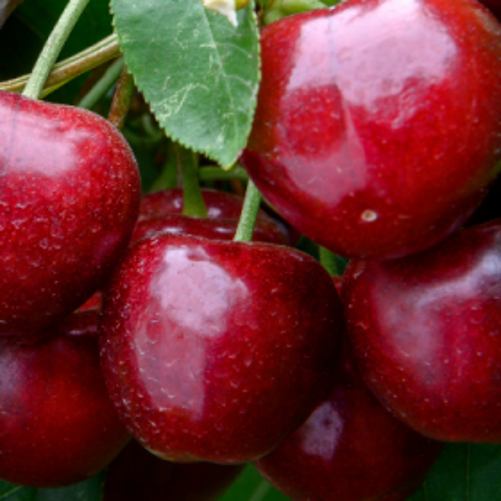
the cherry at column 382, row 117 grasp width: 2.6 cm.
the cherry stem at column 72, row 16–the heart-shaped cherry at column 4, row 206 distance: 2.4 cm.
